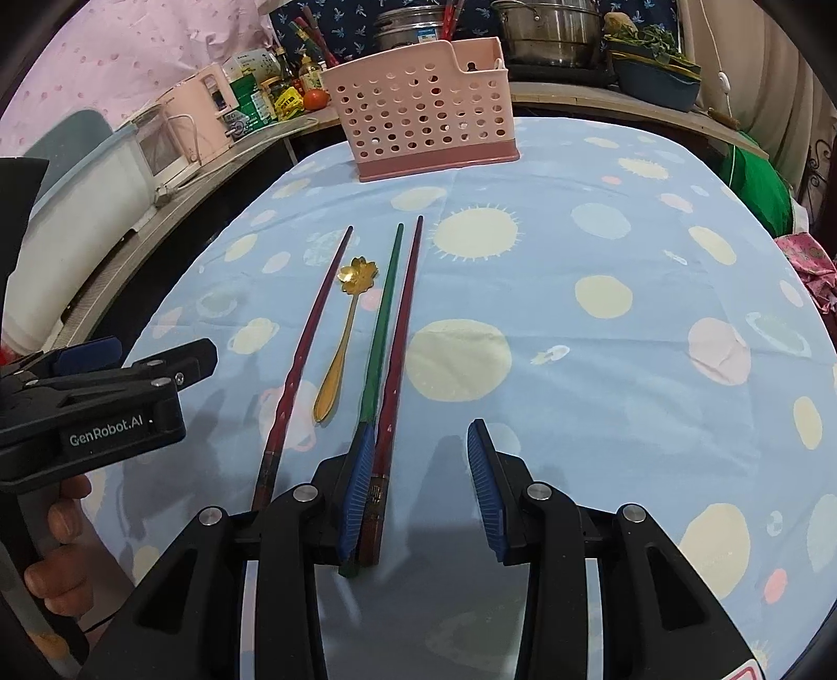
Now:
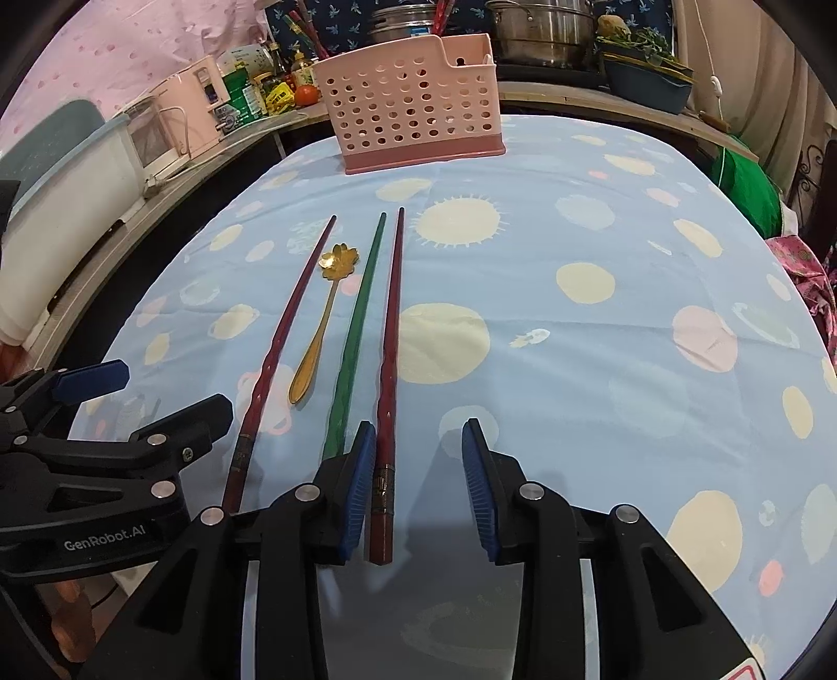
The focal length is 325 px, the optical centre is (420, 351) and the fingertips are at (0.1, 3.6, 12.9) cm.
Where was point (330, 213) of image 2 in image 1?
[346, 224]
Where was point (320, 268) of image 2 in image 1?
[339, 281]
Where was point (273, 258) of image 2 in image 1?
[290, 270]
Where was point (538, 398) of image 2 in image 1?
[557, 415]
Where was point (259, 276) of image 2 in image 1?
[277, 289]
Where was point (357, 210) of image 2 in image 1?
[372, 220]
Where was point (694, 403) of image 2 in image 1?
[707, 417]
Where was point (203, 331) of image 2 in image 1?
[222, 344]
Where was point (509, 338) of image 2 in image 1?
[530, 355]
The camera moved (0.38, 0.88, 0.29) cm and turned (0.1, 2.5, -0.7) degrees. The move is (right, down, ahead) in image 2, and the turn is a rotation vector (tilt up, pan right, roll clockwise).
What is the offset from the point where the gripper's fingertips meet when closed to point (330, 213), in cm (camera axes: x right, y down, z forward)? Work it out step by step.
In image 1: (346, 224)
Lens distortion: small
With the camera's turn undone = (346, 224) rotated by (-0.1, -2.5, 0.7) degrees = (333, 222)
Parallax in y = 222 − 213 = 9 px, too small to triangulate
Depth by eye ≈ 26.9 cm
Right of the camera ≈ -8.2 cm
Down from the camera ≈ -12.6 cm
From the fingertips = (right, down, depth) − fingertips = (-8.2, -12.6, 26.9) − (0.1, 3.6, 12.9) = (-8.3, -16.2, 14.0) cm
Would the fingertips close on that exact spot? no
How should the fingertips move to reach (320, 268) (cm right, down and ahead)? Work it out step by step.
In image 1: (339, 281)
Lens distortion: too large to triangulate
Depth by eye ≈ 21.7 cm
Right of the camera ≈ -7.1 cm
Down from the camera ≈ -5.9 cm
From the fingertips = (right, down, depth) − fingertips = (-7.1, -5.9, 21.7) − (0.1, 3.6, 12.9) = (-7.2, -9.5, 8.8) cm
Would the fingertips close on that exact spot? no
